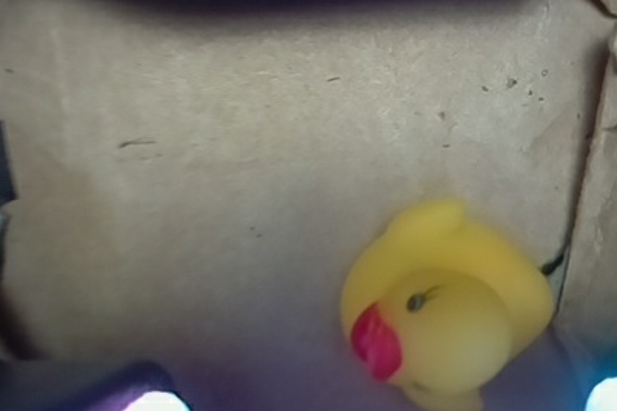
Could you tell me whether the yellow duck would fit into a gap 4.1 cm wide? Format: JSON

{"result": true}

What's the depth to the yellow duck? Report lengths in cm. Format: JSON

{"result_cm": 6.8}

